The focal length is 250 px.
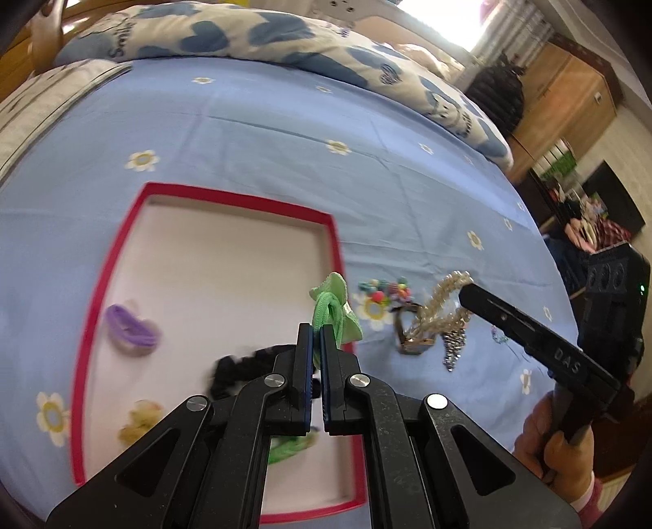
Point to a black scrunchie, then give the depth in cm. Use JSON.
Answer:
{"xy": [244, 366], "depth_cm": 16.7}

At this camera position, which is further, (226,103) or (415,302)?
(226,103)

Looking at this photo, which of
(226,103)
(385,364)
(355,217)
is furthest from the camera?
(226,103)

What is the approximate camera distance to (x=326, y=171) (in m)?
0.360

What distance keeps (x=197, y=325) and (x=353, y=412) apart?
161mm

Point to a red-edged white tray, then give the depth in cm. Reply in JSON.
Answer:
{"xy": [239, 200], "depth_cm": 25.1}

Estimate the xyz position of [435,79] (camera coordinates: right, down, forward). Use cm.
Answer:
(53.6, -83.4, 78.1)

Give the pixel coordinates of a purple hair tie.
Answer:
[130, 325]

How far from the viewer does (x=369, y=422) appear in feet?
0.202

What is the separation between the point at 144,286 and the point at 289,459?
18.7 centimetres

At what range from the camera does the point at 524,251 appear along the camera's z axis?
55.7 cm

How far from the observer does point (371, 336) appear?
0.792 feet

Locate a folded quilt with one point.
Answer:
[244, 32]

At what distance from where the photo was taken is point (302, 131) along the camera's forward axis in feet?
1.310

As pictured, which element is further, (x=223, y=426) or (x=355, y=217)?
(x=355, y=217)

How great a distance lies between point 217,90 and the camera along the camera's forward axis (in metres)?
0.393

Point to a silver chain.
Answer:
[454,349]

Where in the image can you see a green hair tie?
[335, 311]

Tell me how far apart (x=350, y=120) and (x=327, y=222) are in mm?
366

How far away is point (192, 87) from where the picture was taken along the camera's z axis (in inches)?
14.70

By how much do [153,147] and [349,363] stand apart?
356 millimetres

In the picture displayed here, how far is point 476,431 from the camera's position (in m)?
0.048

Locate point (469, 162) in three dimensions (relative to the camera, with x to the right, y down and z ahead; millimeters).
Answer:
(561, -383, 730)
